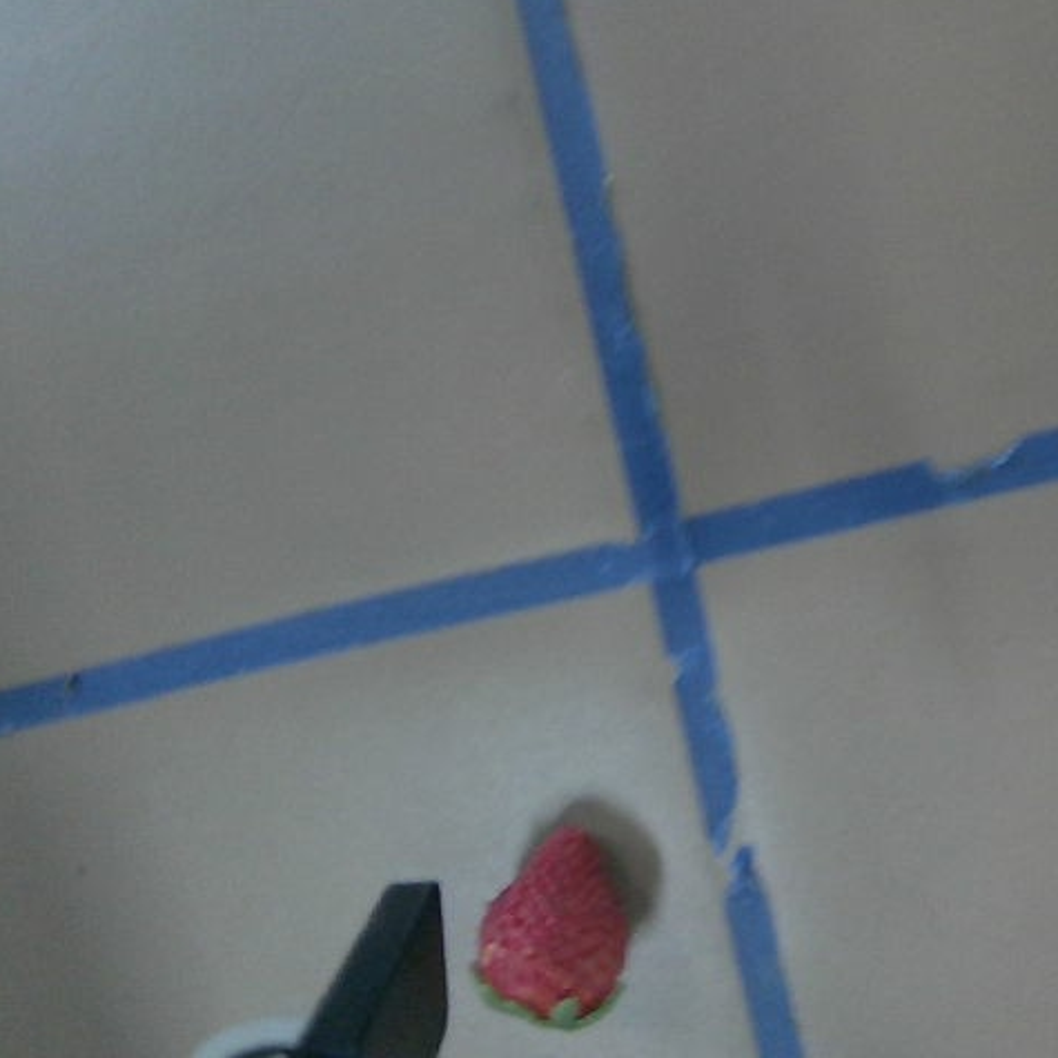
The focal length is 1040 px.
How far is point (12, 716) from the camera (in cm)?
23.3
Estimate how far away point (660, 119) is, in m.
0.20
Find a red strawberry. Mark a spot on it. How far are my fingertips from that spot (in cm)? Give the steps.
Where the fingertips would meet: at (752, 898), depth ~ 16.0 cm
Red strawberry: at (553, 936), depth ~ 20.0 cm
Ahead = object depth - fingertip depth = 20.0 - 16.0 = 4.0 cm
Right of the fingertips ~ -3.5 cm
Down from the fingertips ~ 2.2 cm
Straight-line distance = sqrt(ahead**2 + right**2 + down**2) = sqrt(4.0**2 + (-3.5)**2 + 2.2**2) = 5.8 cm
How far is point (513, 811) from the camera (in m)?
0.22
